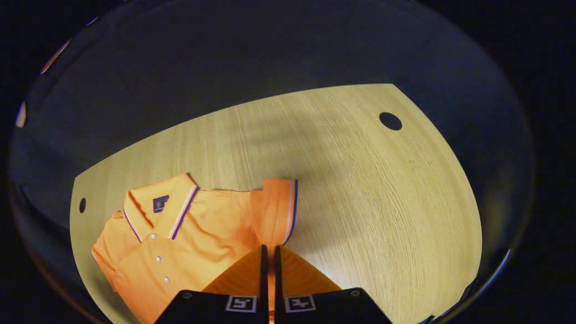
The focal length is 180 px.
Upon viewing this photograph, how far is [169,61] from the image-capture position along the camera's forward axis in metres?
0.19

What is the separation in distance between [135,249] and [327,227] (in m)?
0.33

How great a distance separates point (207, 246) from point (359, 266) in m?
0.21

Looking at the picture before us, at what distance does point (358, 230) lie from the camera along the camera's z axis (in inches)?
8.42

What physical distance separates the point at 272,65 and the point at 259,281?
1.114 feet

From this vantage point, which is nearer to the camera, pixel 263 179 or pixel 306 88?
pixel 263 179

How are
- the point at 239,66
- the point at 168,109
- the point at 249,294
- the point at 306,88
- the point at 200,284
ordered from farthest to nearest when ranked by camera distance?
the point at 306,88 > the point at 168,109 > the point at 239,66 > the point at 200,284 > the point at 249,294

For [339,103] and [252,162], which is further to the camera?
[339,103]

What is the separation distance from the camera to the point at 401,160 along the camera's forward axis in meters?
0.27

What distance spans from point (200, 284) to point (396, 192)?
0.33 metres

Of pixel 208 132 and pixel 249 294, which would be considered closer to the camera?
pixel 249 294

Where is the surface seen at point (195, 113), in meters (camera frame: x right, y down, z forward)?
(-0.194, -0.124, 0.332)

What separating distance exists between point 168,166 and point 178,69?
20.4 centimetres

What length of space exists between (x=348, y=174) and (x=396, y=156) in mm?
109

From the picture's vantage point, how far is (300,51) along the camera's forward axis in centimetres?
25.4

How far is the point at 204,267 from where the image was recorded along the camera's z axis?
0.18 metres

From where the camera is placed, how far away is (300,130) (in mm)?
310

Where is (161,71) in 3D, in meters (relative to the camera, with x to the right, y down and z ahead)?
(-0.199, -0.176, 0.198)

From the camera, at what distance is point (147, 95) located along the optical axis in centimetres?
22.8

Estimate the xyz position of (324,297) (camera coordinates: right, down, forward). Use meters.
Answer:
(0.020, 0.072, 0.059)

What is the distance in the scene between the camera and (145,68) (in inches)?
6.86

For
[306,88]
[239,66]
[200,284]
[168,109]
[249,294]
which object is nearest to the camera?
[249,294]

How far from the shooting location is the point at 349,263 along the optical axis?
7.39 inches
